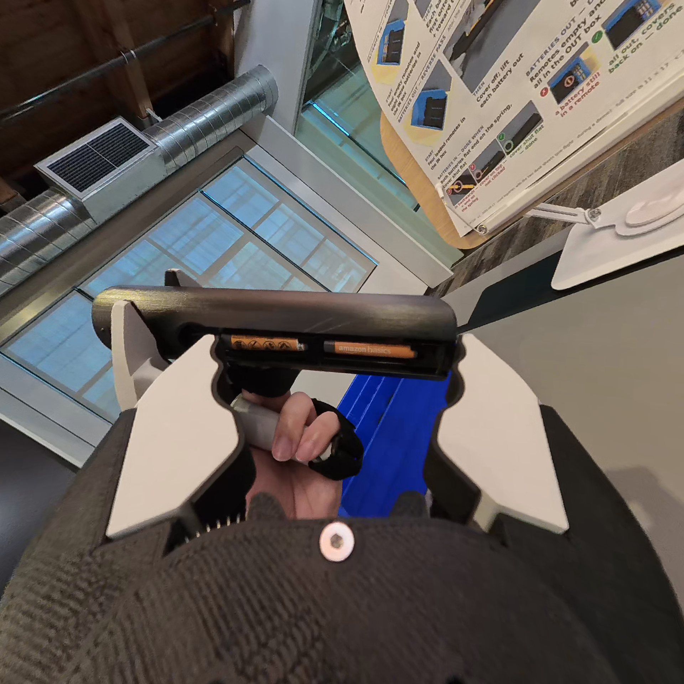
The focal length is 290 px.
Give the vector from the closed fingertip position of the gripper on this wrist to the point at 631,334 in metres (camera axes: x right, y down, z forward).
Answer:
(0.270, 0.000, 0.120)

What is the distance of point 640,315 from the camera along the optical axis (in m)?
0.271

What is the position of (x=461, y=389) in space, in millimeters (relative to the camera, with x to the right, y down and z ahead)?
(38, 15, 90)

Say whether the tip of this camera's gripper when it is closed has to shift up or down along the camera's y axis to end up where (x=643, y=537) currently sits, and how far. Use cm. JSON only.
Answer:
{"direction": "down", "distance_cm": 4.3}

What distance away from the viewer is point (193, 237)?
299.5 cm

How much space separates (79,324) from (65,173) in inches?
48.34

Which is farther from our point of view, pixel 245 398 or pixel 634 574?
pixel 245 398

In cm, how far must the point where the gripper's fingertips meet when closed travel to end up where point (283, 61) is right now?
361.9

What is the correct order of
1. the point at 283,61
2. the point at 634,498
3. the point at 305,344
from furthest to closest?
the point at 283,61 → the point at 634,498 → the point at 305,344

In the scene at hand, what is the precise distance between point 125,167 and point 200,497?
2.757m

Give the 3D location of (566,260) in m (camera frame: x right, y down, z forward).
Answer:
(0.323, -0.117, 0.413)

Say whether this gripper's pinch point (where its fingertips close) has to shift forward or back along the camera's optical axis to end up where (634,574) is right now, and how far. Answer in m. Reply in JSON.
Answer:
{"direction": "back", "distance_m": 0.096}

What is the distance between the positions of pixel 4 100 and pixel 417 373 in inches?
128.92

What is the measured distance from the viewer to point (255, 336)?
13.2cm

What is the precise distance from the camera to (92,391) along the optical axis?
2.420 metres

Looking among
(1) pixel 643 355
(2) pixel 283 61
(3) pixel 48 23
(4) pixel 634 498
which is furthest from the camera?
(2) pixel 283 61

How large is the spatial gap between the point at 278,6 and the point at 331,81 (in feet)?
6.338

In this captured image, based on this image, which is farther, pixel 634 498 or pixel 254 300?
pixel 634 498

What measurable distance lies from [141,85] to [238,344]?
329.7 cm

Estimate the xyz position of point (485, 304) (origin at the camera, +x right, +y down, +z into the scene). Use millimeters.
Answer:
(271, -71, 543)

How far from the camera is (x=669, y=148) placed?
61.24 inches

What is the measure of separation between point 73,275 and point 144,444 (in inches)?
132.79

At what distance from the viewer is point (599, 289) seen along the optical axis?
333mm

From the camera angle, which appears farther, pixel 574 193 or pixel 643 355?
pixel 574 193

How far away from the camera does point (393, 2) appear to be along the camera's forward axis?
33.8 centimetres

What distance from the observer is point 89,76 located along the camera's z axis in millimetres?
1798

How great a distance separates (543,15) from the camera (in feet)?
0.794
